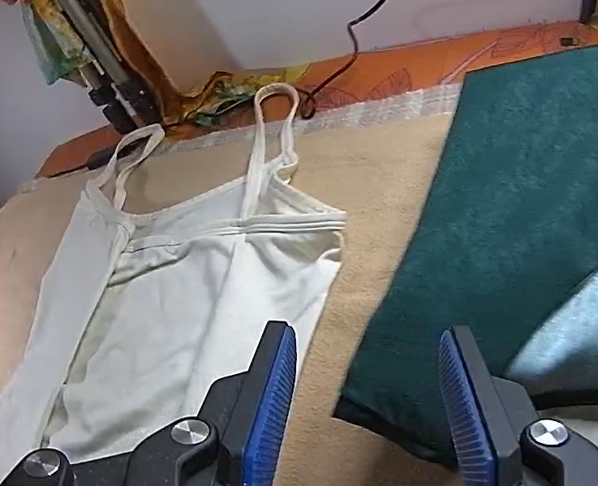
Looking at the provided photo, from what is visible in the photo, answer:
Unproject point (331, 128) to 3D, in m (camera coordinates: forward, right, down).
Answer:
(0.377, 0.024, -0.088)

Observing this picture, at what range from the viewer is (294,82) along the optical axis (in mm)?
454

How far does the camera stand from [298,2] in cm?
40.8

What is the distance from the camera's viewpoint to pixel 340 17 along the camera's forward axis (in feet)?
1.339

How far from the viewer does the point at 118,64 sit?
0.466m

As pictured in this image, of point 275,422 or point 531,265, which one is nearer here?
point 275,422

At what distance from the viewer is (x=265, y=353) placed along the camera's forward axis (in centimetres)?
10.7

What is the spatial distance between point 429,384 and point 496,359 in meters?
0.028

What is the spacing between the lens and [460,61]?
0.363 metres

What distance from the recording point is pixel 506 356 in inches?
6.37

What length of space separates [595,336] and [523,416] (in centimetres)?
8.9

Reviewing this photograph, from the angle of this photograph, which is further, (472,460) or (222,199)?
(222,199)

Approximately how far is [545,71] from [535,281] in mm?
121

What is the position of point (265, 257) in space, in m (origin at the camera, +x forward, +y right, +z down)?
(0.324, -0.022, 0.009)

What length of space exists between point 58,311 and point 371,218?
0.925 feet

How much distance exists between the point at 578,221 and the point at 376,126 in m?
0.206

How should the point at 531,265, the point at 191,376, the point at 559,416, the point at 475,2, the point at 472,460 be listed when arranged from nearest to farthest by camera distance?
1. the point at 472,460
2. the point at 559,416
3. the point at 531,265
4. the point at 191,376
5. the point at 475,2

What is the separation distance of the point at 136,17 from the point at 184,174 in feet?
0.603

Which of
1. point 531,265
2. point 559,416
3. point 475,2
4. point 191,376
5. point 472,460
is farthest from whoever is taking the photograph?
point 475,2

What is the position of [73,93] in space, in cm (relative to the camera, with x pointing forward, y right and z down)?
(60.8, -31.3, -19.6)

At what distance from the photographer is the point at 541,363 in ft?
0.502

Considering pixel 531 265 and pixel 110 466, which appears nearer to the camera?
pixel 110 466

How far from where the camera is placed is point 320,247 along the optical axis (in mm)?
307
